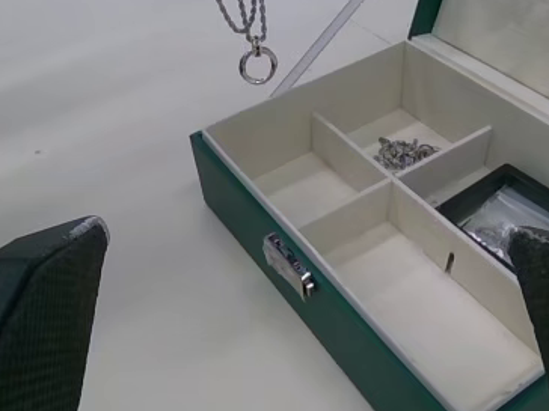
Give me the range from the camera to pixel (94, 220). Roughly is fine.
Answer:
Roughly 0.10 meters from the viewpoint.
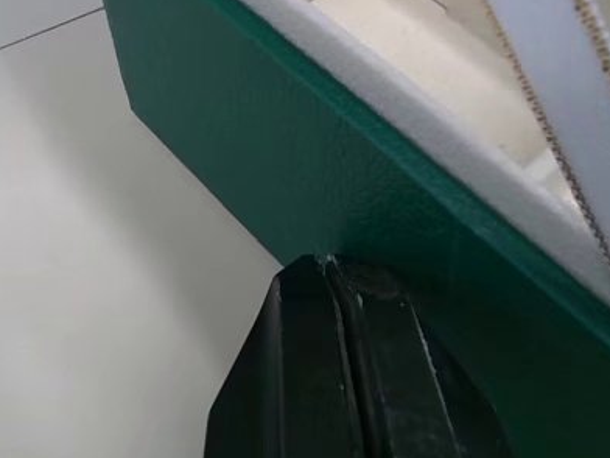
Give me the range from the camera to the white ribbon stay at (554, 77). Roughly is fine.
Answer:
Roughly 0.06 meters from the viewpoint.
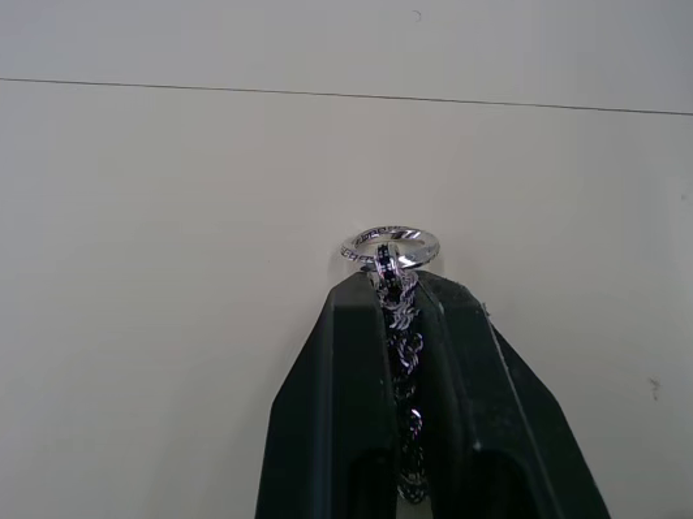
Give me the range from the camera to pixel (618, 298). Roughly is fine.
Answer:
Roughly 0.10 meters from the viewpoint.
